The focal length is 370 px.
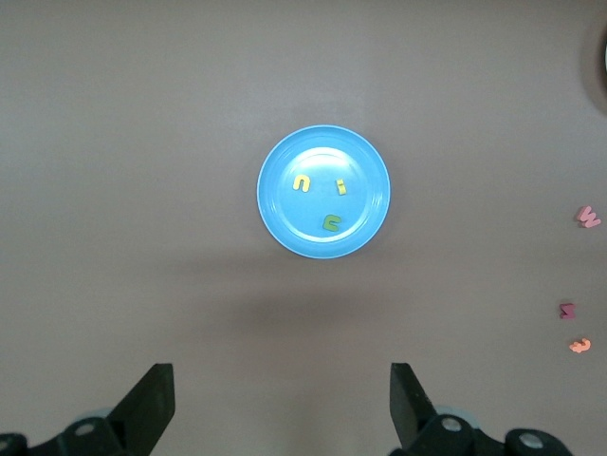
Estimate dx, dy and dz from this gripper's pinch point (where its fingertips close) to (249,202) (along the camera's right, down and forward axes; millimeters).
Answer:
(-77, -107, 403)

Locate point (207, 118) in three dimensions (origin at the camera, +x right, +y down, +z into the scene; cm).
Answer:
(-14.8, -16.9, 54.6)

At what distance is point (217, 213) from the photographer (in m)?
0.57

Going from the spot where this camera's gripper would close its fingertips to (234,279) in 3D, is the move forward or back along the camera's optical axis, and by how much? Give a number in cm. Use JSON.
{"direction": "forward", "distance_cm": 42.0}

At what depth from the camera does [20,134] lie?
54.0 cm

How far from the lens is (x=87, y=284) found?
0.58 m

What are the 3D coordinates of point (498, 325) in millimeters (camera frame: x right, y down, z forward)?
(322, 156, 612)

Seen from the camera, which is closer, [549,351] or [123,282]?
[123,282]

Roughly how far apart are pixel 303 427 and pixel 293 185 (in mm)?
412

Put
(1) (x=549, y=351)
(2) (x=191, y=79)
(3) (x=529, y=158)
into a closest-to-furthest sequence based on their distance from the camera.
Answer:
(2) (x=191, y=79), (3) (x=529, y=158), (1) (x=549, y=351)

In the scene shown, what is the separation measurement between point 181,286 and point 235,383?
7.34 inches

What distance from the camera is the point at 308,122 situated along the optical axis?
1.814ft

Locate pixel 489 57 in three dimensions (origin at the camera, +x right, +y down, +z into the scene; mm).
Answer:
(275, -262, 547)

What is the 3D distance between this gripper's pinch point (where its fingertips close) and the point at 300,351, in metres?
0.46

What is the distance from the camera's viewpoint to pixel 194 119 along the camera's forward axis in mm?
545

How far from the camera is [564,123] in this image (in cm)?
56.5

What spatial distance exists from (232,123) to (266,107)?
0.06 m

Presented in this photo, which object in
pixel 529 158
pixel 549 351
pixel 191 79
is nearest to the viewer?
pixel 191 79

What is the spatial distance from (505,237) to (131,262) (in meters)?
0.60

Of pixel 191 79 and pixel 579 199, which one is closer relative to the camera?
pixel 191 79

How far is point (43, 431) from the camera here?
0.61 meters

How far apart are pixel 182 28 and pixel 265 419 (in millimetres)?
630

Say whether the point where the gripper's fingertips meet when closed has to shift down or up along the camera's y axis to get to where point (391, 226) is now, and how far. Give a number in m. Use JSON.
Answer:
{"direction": "up", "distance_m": 0.071}

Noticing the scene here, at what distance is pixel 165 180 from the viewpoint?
1.829 feet

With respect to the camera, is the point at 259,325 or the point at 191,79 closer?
the point at 191,79

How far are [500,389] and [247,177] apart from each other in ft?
1.83

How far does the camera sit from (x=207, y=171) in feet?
1.83
